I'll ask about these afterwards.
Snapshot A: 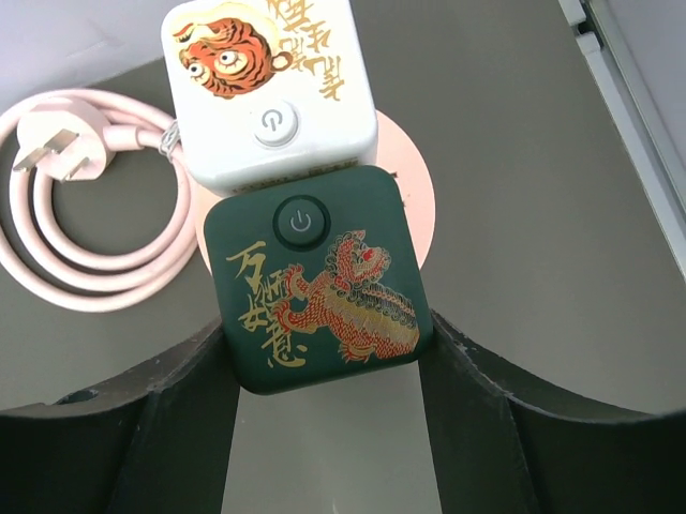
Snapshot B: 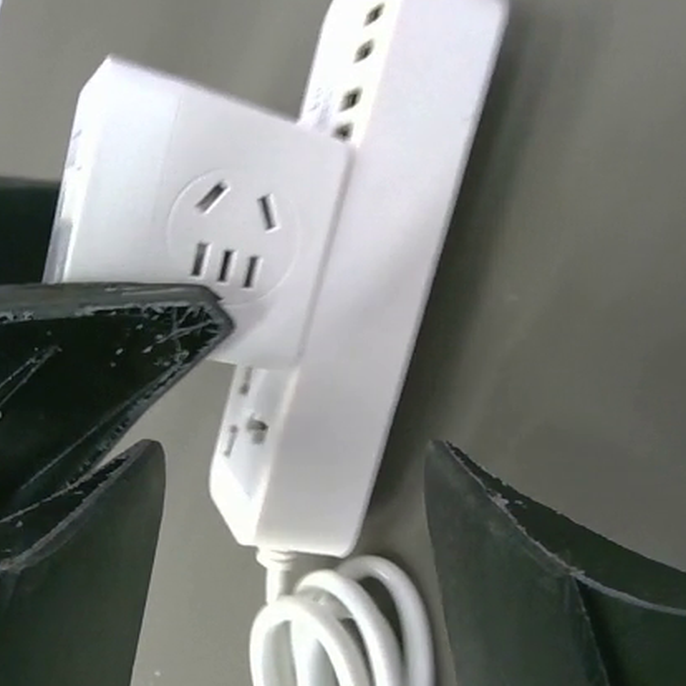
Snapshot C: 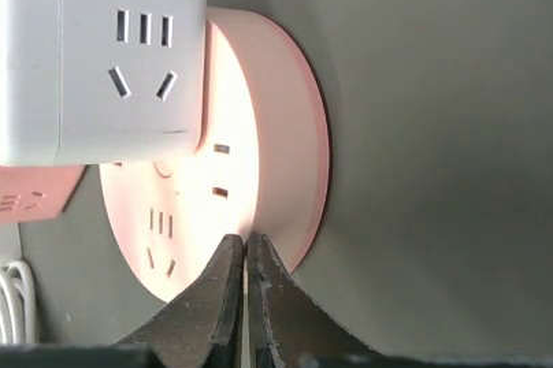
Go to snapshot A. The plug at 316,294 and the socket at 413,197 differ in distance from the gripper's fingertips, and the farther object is the socket.
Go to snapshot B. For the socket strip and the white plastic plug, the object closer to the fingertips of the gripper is the white plastic plug.
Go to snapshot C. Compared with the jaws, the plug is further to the left in the image.
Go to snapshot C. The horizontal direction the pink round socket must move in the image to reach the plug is left.
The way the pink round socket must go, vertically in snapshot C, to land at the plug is up.
